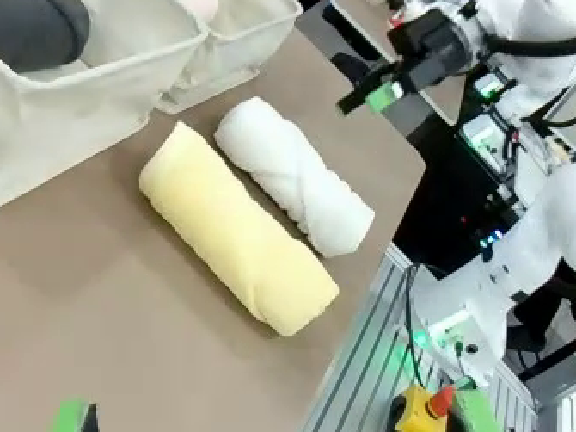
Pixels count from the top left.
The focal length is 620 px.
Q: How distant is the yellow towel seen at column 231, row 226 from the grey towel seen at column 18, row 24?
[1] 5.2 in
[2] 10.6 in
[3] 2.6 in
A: [2] 10.6 in
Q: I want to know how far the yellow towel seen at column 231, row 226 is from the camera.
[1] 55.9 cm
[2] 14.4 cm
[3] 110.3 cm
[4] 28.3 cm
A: [1] 55.9 cm
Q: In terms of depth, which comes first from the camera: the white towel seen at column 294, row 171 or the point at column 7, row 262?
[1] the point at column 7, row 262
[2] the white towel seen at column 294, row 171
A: [1] the point at column 7, row 262
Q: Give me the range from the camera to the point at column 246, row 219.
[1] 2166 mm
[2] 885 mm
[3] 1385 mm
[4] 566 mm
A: [4] 566 mm
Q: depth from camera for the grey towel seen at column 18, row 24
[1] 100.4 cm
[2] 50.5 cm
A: [2] 50.5 cm
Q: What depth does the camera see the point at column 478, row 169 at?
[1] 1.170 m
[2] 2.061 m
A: [2] 2.061 m
